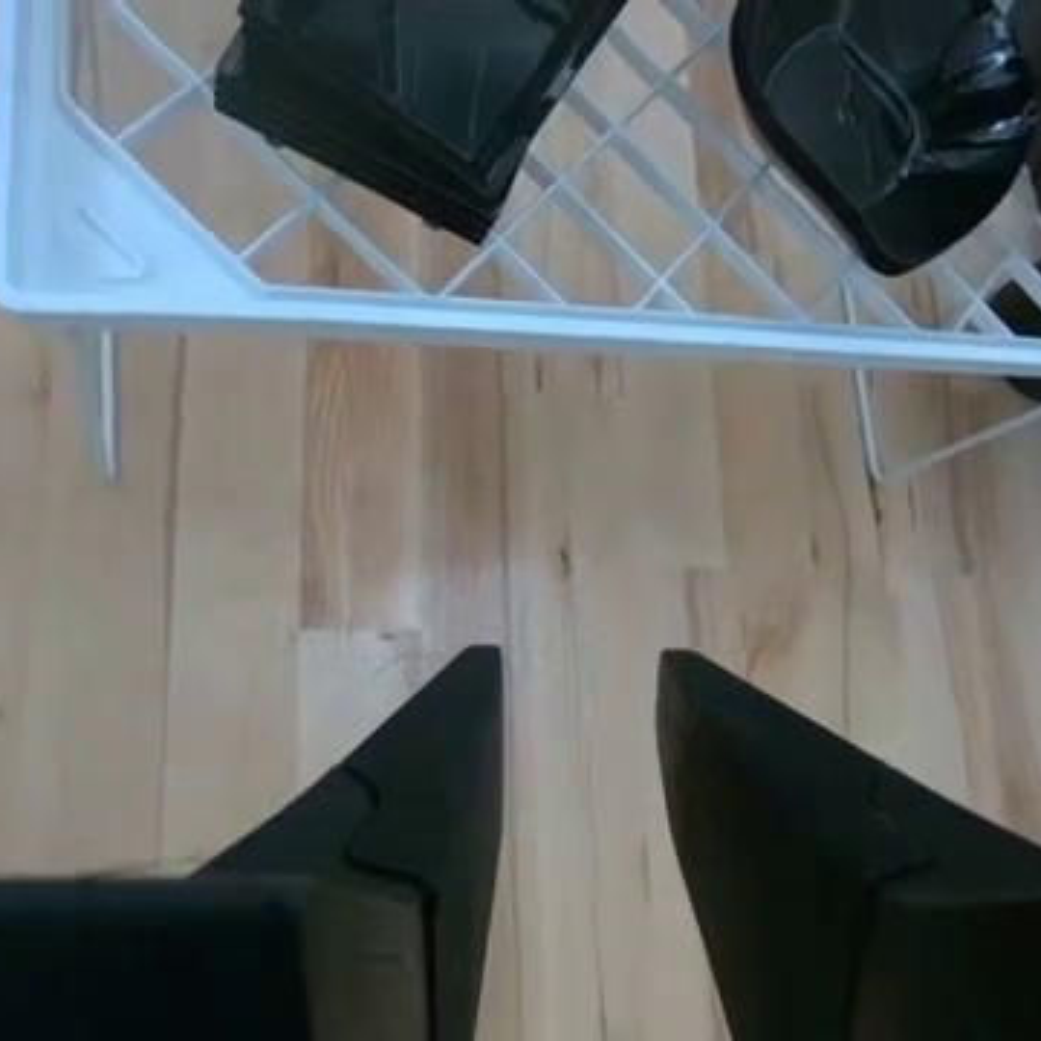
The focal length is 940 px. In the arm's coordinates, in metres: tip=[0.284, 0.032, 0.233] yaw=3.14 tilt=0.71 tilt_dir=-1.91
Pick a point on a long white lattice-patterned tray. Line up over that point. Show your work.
Long white lattice-patterned tray: at (160, 226)
Where the gripper would land: (347, 775)
Error right in the image ≈ -0.063 m
Error up in the image ≈ 0.104 m
Image right, in the arm's axes = (cos(yaw), sin(yaw)) = (cos(3.14), sin(3.14)) = (-1.000, 0.002)
Image up, in the arm's axes = (-sin(yaw), cos(yaw)) = (-0.002, -1.000)
Move = error right · image right + error up · image up = -0.063 · (-1.000, 0.002) + 0.104 · (-0.002, -1.000) = (0.063, -0.104) m
New position = tip + move = (0.284, 0.032) + (0.063, -0.104) = (0.347, -0.072) m
Distance to move = √(0.063² + (-0.104)²) = 0.122 m
Already lined up (within 0.02 m)? 0.122 ≥ 0.02, so no
